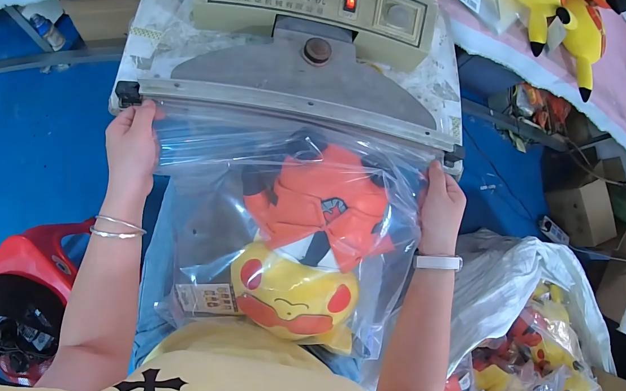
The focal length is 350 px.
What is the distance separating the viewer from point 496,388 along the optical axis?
2.553 feet

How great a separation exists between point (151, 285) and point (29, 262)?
0.30 metres

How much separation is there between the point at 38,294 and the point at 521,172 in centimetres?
173.9

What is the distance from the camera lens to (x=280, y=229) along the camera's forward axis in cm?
38.4

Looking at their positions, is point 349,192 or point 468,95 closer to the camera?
point 349,192

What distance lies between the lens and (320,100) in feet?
1.25

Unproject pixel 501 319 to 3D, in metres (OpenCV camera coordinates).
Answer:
(0.434, 0.246, 0.655)

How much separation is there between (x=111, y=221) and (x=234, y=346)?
215 millimetres

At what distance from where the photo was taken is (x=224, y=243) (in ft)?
1.21

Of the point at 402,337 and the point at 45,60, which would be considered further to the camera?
the point at 45,60

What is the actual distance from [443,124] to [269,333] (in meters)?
0.38

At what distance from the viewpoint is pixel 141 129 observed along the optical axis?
1.104 ft

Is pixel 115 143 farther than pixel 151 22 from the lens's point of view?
No

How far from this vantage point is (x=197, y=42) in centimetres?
41.6

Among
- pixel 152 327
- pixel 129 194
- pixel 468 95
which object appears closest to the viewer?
pixel 129 194

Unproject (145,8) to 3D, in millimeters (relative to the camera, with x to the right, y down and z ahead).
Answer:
(-215, -277, 401)

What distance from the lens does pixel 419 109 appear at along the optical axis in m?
0.41

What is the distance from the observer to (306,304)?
0.40 m

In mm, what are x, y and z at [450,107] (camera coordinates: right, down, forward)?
(215, -136, 491)

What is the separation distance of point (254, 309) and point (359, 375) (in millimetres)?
231

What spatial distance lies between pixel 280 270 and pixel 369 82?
0.25 metres

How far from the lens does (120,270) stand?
318 mm

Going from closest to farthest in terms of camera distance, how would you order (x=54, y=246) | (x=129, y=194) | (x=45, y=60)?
(x=129, y=194), (x=54, y=246), (x=45, y=60)
